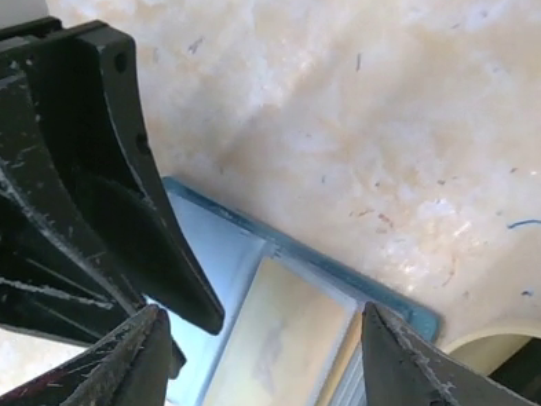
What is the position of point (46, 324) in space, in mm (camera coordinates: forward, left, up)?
(226, 86, -46)

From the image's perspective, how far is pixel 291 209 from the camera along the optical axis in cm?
28.3

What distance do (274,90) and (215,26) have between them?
5.0 cm

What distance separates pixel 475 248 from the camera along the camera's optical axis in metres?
0.243

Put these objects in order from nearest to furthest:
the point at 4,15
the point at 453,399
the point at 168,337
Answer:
the point at 453,399 → the point at 168,337 → the point at 4,15

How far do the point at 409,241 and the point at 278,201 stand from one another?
66mm

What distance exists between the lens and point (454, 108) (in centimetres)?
25.1

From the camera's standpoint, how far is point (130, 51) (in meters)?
0.225

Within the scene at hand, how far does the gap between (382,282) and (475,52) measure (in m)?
0.104

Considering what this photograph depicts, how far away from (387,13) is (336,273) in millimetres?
118

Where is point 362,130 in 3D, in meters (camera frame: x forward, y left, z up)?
(0.269, -0.042, 0.032)

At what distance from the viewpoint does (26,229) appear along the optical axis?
0.701ft

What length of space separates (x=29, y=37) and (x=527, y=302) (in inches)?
8.26

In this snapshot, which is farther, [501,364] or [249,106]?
[249,106]

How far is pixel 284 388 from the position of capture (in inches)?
9.95

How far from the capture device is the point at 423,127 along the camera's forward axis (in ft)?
0.841

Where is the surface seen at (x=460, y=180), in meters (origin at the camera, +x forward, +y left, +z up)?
(0.248, -0.079, 0.009)

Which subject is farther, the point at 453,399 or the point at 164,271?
the point at 164,271

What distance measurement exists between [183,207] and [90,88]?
0.095 m

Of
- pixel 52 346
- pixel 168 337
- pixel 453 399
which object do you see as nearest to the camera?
pixel 453 399

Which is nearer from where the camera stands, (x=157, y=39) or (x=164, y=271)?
(x=164, y=271)

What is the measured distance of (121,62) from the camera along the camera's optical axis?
22.4 centimetres

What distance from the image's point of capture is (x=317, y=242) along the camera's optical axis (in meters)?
0.275
